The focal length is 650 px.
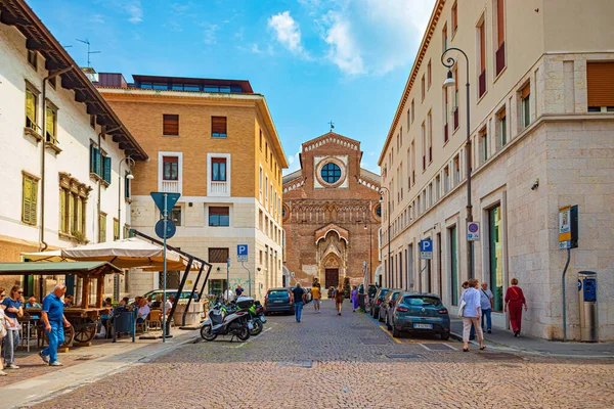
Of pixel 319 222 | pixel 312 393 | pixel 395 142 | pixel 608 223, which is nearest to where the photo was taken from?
pixel 312 393

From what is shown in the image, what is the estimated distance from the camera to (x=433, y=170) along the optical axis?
34.8 meters

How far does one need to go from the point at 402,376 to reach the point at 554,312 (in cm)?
738

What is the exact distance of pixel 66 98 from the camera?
963 inches

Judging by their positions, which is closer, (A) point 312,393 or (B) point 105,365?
(A) point 312,393

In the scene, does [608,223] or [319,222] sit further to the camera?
[319,222]

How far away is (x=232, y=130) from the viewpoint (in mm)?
39469

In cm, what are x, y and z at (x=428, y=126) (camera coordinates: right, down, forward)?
(688, -444, 3691)

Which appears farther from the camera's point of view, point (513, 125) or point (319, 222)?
point (319, 222)

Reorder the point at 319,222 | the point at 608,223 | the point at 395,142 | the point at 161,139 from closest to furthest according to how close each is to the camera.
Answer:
1. the point at 608,223
2. the point at 161,139
3. the point at 395,142
4. the point at 319,222

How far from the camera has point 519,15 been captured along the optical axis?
62.4 ft

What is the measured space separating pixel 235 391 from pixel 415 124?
3477cm

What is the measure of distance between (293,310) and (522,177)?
1721cm

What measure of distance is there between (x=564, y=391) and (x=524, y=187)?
400 inches

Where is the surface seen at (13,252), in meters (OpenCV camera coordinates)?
(-8.48, 1.38, 18.81)

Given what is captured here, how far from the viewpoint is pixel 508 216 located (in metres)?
20.2

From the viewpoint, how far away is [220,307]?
1880 centimetres

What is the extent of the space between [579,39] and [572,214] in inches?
186

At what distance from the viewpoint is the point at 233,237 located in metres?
39.0

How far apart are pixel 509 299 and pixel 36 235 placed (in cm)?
1476

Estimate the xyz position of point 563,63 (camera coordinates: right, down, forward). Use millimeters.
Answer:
(6624, -3636, 16797)

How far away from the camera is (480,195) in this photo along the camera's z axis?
24.0 m

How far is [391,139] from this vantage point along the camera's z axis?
59.7 meters
